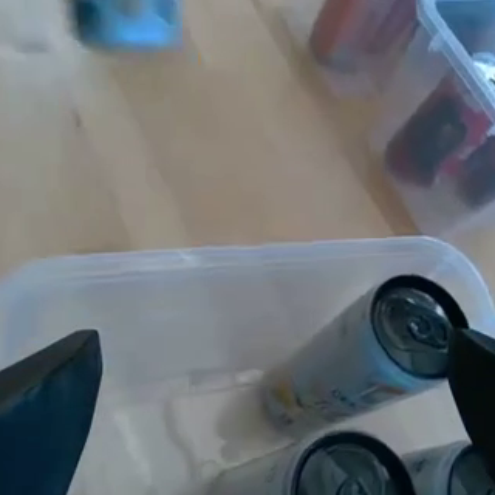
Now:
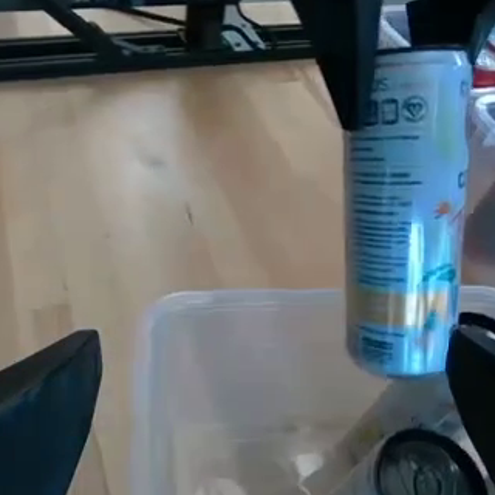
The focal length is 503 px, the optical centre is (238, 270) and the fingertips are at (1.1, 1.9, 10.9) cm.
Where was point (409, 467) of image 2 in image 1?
[332, 480]
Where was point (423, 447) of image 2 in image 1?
[349, 453]
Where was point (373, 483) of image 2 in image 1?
out of view
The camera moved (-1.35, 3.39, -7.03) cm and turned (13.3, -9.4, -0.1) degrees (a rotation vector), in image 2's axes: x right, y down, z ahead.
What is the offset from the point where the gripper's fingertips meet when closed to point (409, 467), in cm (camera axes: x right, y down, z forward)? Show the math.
Match in image 1: (332, 480)
Lens distortion: small
Corrected for the turn = (332, 480) rotated by (-13.3, 9.4, 0.1) degrees = (441, 651)
Parallax in y = 651 - 467 = 184 px
Pixels from centre = 651 - 270 = 381 px
Depth = (focal length × move down - pixels from centre × move ahead) / parallax = (503 × 3.39 - 381 × (-7.03)) / 184 = (1705.17 - (-2678.43)) / 184 = 4383.6 / 184 = 23.8 cm
Right of the camera ≈ 8.2 cm
Down from the camera ≈ 9.5 cm
From the fingertips = (right, down, depth) - fingertips = (8.2, 9.5, 23.8) - (1.1, 1.9, 10.9) = (7.1, 7.6, 12.9) cm
If I closed now, would that point be between the fingertips? no
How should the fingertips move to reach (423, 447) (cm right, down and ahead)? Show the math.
Match in image 1: (349, 453)
Lens distortion: small
Corrected for the turn = (349, 453) rotated by (-13.3, 9.4, 0.1) degrees = (460, 617)
Parallax in y = 617 - 447 = 170 px
Pixels from centre = 617 - 270 = 347 px
Depth = (focal length × move down - pixels from centre × move ahead) / parallax = (503 × 3.39 - 347 × (-7.03)) / 170 = (1705.17 - (-2439.41)) / 170 = 4144.58 / 170 = 24.4 cm
Right of the camera = (x - centre x) × depth / focal length = (423 - 238) × 24.4 / 503 = 9.0 cm
Down from the camera = (y - centre y) × depth / focal length = (447 - 270) × 24.4 / 503 = 8.6 cm
From the fingertips = (right, down, depth) - fingertips = (9.0, 8.6, 24.4) - (1.1, 1.9, 10.9) = (7.9, 6.7, 13.5) cm
If I closed now, would that point be between the fingertips? no
